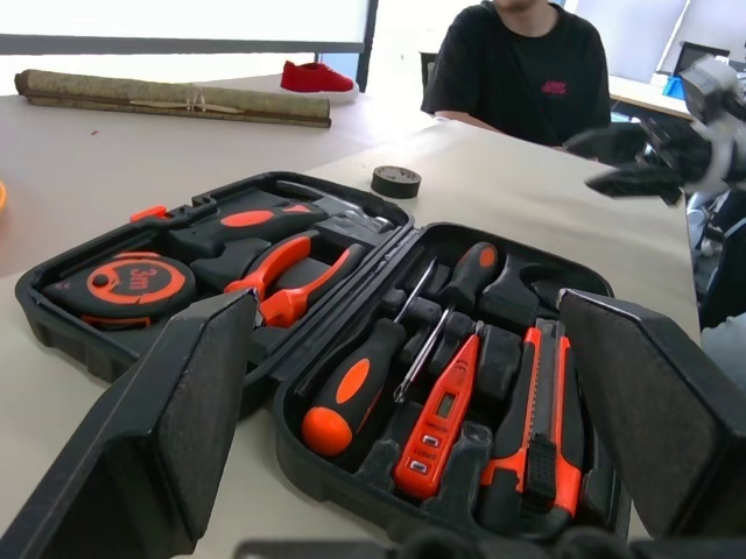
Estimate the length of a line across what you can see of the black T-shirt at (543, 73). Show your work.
Real size ≈ 36.1 cm
Opposite edges: (443, 45), (607, 91)
Size in pixels = √((607 - 443)² + (91 - 45)²) = 170 px
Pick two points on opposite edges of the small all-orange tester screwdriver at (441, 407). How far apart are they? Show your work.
Real size ≈ 1.8 cm
Opposite edges: (425, 401), (464, 416)
Size in pixels = √((464 - 425)² + (416 - 401)²) = 42 px
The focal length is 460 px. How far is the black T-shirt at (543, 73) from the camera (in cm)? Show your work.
Depth = focal length × real size / size in pixels = 460 × 36.1 / 170 = 97.7 cm
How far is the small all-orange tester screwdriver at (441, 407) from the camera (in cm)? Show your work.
Depth = focal length × real size / size in pixels = 460 × 1.8 / 42 = 19.7 cm
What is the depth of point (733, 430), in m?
0.06
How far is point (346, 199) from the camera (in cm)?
39.1
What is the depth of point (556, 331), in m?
0.28
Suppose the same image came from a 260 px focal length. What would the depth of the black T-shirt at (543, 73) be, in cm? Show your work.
Depth = focal length × real size / size in pixels = 260 × 36.1 / 170 = 55.2 cm
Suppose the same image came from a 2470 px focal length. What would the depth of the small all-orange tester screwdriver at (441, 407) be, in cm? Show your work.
Depth = focal length × real size / size in pixels = 2470 × 1.8 / 42 = 105.9 cm
